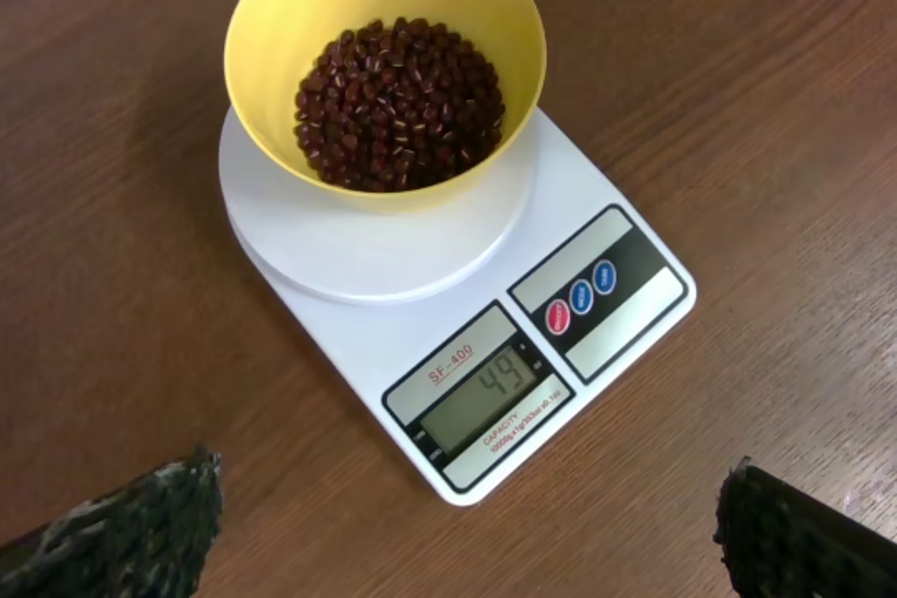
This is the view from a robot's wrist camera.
Would a 190 millimetres advance of the TCP along its approach vector fall short of the display seen at (x=469, y=409)? Answer yes or no.
=> no
how far do my fingers have to go to hit the yellow bowl seen at (x=281, y=32), each way
I need it in mm.
=> 81 left, then 74 up, then 174 forward
How far is the display seen at (x=469, y=409) displaced sideways from the gripper fingers in mm?
=> 4 left
